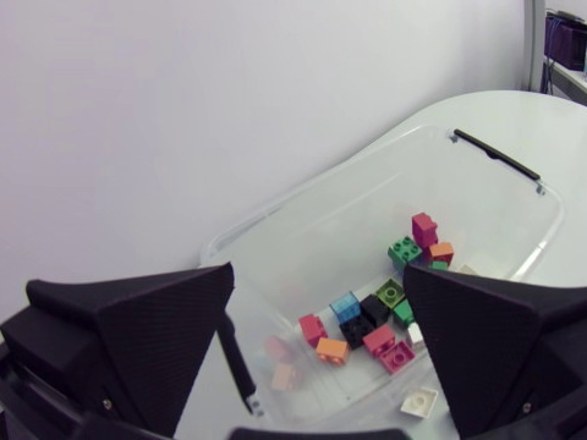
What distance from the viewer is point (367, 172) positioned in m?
0.271

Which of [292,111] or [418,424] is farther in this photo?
[292,111]

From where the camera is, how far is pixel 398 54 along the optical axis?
504 mm

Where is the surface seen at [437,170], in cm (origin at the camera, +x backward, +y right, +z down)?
(-29.1, 16.8, -5.7)

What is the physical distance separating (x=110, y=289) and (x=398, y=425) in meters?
0.309

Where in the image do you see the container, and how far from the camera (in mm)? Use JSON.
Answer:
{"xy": [494, 154], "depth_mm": 204}

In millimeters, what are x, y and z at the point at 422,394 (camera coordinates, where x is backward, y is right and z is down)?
(-223, 127, 184)

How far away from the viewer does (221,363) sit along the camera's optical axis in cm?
33.8

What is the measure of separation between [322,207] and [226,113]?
0.749 ft

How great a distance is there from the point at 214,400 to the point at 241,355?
0.223 m

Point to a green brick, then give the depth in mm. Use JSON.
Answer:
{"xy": [404, 252], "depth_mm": 320}

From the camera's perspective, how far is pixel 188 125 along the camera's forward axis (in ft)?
1.195

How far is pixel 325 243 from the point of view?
29.5 cm

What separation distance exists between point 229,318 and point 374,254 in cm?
21.6

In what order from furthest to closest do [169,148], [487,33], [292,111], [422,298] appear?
[487,33], [292,111], [169,148], [422,298]

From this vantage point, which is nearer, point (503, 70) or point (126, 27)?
point (126, 27)

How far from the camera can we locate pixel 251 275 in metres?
0.271

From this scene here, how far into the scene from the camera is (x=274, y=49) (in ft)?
1.221

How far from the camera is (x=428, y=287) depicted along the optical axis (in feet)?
0.277
